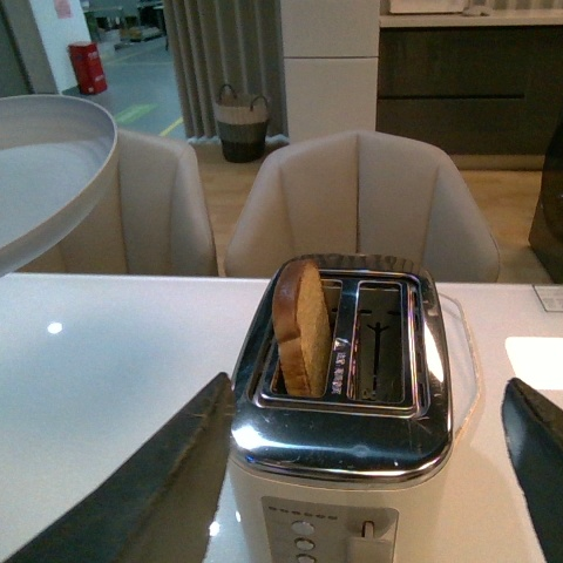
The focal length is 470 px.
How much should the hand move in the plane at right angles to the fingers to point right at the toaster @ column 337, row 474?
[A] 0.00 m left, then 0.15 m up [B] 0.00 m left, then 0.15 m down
B
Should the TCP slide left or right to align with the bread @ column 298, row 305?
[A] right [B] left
B
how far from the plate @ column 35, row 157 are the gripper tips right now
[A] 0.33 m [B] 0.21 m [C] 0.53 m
A
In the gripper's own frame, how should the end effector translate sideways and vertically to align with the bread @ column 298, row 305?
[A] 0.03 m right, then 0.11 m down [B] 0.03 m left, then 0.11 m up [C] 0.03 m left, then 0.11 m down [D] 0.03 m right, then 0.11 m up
C
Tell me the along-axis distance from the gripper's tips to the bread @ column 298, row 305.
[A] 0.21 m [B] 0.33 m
A
